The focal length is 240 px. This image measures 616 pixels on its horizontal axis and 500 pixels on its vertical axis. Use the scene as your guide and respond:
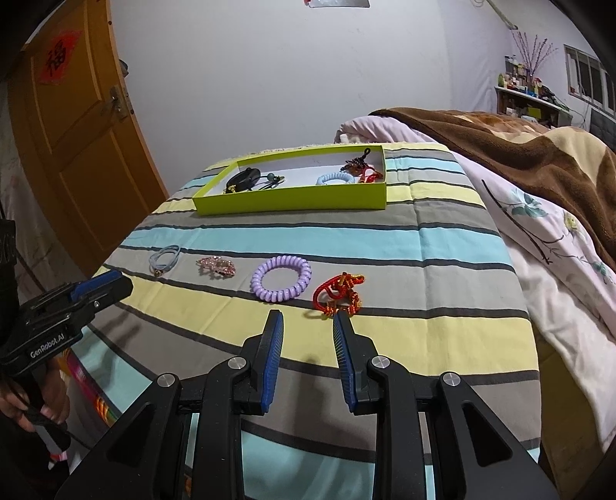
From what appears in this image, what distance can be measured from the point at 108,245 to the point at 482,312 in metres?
1.669

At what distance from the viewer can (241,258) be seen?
0.246 metres

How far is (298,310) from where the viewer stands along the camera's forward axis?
0.601ft

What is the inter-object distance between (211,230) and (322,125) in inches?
49.61

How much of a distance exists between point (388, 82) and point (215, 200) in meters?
1.482

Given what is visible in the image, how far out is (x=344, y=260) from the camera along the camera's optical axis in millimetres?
214

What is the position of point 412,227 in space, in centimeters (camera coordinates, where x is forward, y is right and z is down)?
(22.8, 11.0, -3.3)

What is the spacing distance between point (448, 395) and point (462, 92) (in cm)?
213.3

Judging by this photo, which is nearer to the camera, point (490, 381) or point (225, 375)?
point (225, 375)

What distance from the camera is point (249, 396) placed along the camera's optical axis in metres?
0.066

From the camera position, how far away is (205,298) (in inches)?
8.36

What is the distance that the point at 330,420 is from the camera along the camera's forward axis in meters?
0.115

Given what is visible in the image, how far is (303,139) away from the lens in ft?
4.300

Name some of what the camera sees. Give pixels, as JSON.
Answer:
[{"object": "red knotted cord charm", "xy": [339, 294]}]

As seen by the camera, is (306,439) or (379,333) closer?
(306,439)

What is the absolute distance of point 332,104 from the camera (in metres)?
1.198

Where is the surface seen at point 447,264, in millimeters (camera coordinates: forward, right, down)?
(181, 123, 5)

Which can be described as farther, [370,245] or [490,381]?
[370,245]
